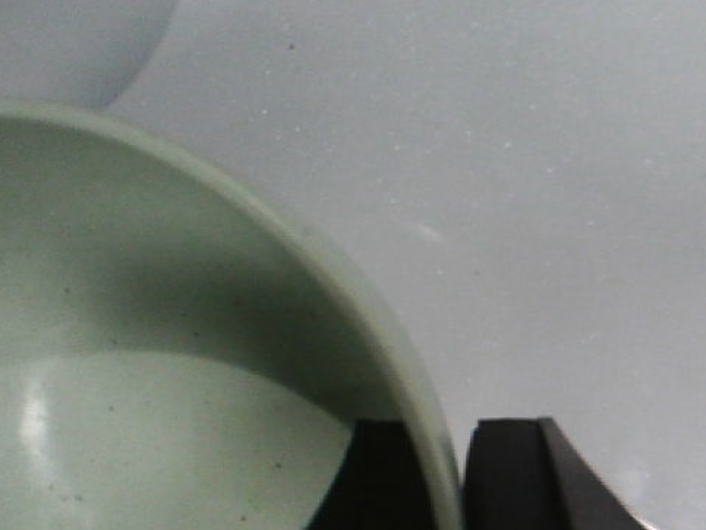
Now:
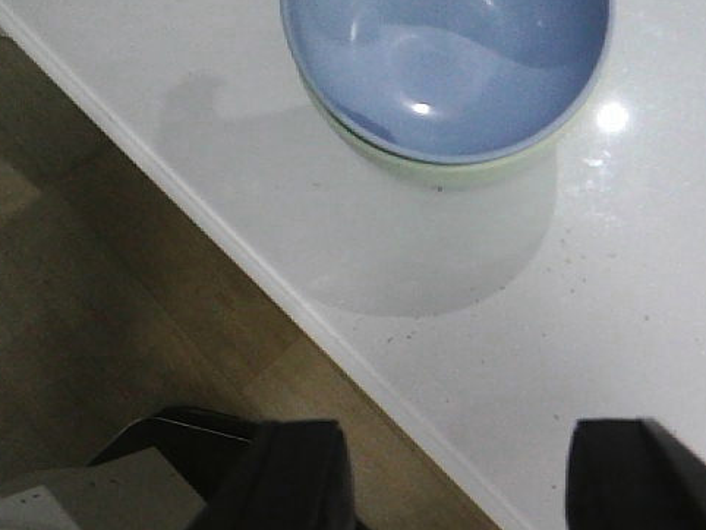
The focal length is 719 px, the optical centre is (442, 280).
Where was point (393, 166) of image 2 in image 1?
out of view
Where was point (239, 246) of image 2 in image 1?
out of view
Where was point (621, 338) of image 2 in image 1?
out of view
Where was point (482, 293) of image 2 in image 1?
out of view
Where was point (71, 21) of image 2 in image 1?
out of view
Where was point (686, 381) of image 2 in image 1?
out of view
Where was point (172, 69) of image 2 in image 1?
out of view
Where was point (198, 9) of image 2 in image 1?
out of view
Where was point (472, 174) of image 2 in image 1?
out of view
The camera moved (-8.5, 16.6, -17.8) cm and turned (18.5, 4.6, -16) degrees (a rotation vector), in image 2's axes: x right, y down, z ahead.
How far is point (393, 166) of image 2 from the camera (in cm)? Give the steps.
Match in image 1: out of view, so can't triangulate
Depth by eye ≈ 30.4 cm
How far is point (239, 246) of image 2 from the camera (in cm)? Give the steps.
Match in image 1: out of view, so can't triangulate
Depth by eye ≈ 34.4 cm
